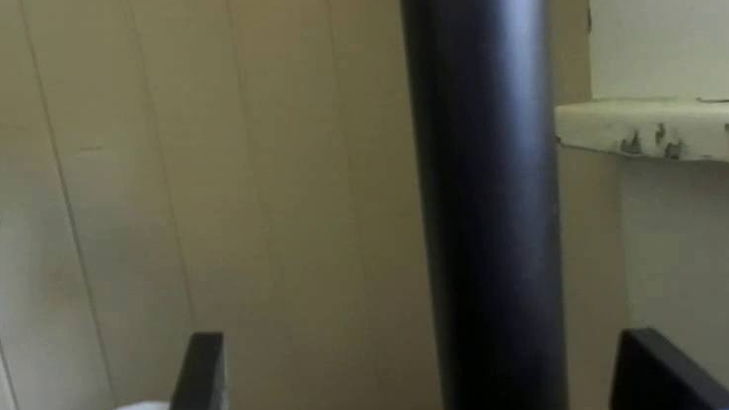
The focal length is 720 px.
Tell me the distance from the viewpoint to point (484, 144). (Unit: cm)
16.3 cm

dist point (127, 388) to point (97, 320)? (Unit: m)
0.068 m

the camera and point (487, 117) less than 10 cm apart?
no

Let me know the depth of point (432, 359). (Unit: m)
0.678 m

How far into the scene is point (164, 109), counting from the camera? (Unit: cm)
57.7 cm

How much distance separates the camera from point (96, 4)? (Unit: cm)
55.3 cm

